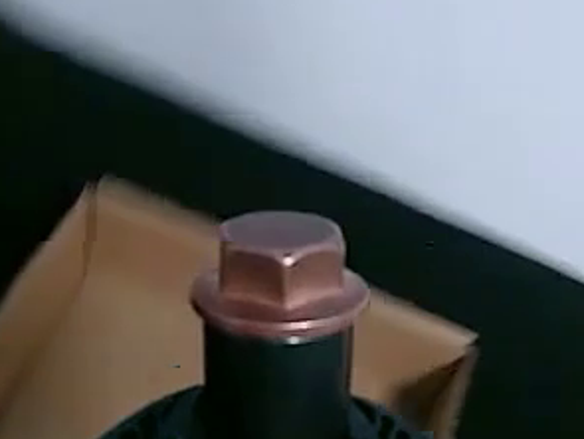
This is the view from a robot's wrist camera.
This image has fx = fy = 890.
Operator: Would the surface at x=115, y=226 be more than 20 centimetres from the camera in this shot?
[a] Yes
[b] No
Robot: [a] Yes
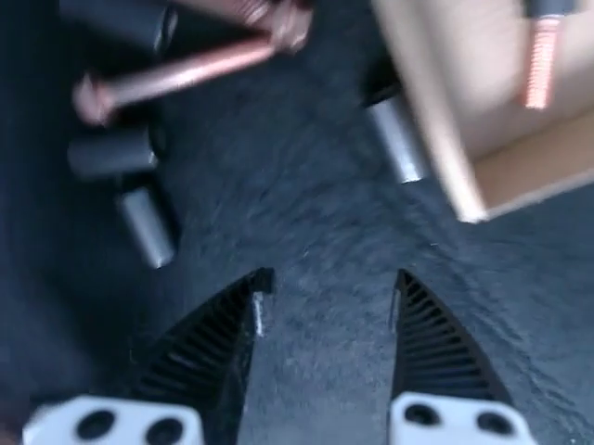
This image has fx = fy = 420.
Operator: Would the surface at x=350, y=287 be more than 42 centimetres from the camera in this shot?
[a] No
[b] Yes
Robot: [a] No
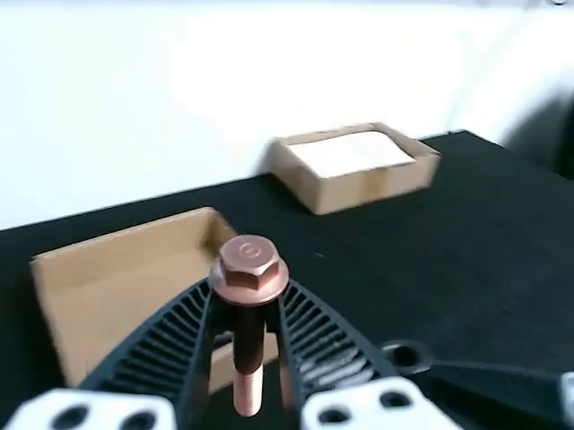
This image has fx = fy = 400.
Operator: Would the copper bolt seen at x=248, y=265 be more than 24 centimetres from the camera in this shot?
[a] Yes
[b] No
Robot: [b] No
